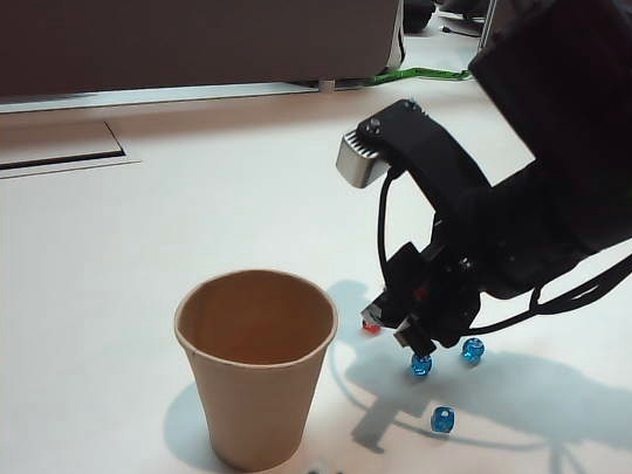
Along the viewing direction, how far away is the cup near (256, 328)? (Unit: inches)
roughly 11.9 in

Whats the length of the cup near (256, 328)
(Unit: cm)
roughly 10.5 cm

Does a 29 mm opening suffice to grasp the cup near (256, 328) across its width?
no

